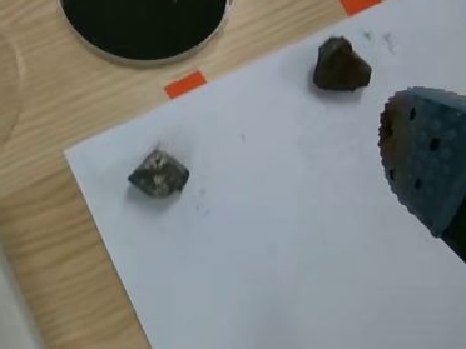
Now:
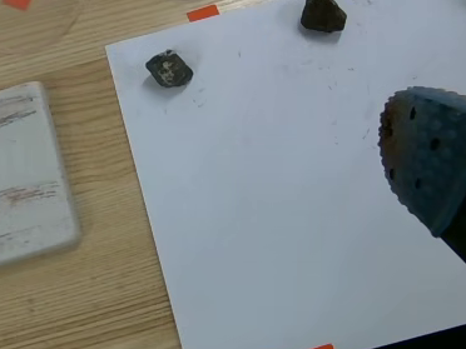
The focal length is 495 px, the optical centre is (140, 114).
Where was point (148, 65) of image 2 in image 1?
[132, 181]
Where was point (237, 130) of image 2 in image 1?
[259, 241]
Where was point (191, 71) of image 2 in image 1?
[184, 170]
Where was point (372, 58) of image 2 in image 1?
hidden
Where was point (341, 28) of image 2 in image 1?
[365, 83]
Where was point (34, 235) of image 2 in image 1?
out of view
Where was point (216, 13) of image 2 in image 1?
[202, 82]
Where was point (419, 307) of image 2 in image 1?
out of view
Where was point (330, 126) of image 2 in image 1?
[372, 215]
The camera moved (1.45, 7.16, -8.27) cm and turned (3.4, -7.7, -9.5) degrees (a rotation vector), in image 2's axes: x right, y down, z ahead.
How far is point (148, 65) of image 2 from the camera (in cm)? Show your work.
In image 1: (132, 181)
Lens distortion: small
Without the rotation = (132, 181) rotated by (-3.4, 7.7, 9.5) degrees = (185, 215)
Parallax in y = 215 - 65 = 150 px
Pixels from centre = 215 - 114 = 101 px
Depth = (focal length · move down - pixels from centre · move ahead) / parallax = (495 · 7.16 - 101 · (-8.27)) / 150 = (3544.2 - (-835.27)) / 150 = 4379.47 / 150 = 29.2 cm
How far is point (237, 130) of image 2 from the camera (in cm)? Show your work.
In image 1: (259, 241)
Lens distortion: small
Without the rotation = (259, 241) rotated by (-3.4, 7.7, 9.5) degrees = (308, 303)
Parallax in y = 303 - 130 = 173 px
Pixels from centre = 303 - 114 = 189 px
Depth = (focal length · move down - pixels from centre · move ahead) / parallax = (495 · 7.16 - 189 · (-8.27)) / 173 = (3544.2 - (-1563.03)) / 173 = 5107.23 / 173 = 29.5 cm
